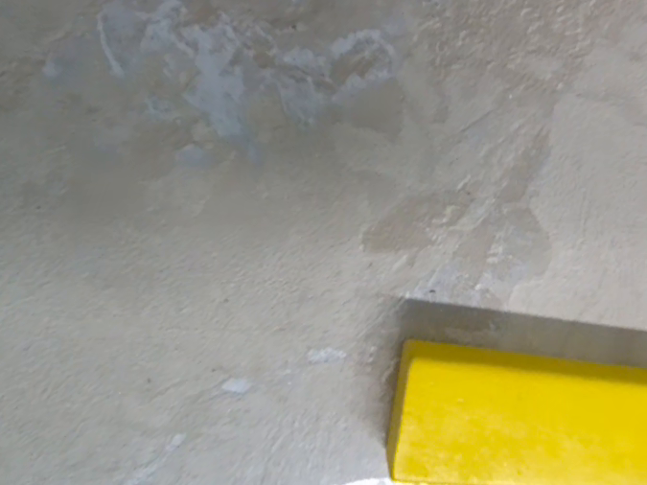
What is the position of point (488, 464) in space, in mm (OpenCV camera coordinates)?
(41, 52, 157)

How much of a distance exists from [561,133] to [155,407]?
12.0 centimetres

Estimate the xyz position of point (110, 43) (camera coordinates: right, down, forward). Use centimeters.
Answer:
(-4.5, -4.3, 16.3)

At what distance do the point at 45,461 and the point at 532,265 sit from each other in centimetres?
12.6

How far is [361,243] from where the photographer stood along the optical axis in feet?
0.547

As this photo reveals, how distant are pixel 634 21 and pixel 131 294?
14.1 centimetres

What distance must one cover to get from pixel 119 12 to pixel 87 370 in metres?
0.078

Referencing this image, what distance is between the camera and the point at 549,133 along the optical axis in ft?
0.527

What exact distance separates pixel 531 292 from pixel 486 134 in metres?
0.042

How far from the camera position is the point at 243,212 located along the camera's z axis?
0.167 meters

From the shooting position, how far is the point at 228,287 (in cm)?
16.9

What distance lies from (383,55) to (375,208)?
0.117ft

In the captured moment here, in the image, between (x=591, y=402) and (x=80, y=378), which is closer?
(x=591, y=402)

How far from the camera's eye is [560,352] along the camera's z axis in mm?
168

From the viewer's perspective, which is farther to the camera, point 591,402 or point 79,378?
point 79,378

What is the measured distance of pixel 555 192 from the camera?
0.534 feet

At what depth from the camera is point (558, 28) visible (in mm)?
157

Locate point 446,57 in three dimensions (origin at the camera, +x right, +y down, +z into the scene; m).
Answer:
(0.031, -0.044, 0.159)

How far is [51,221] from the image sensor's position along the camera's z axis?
6.66 inches

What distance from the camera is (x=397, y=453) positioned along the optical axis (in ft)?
0.516

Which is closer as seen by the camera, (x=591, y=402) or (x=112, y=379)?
(x=591, y=402)
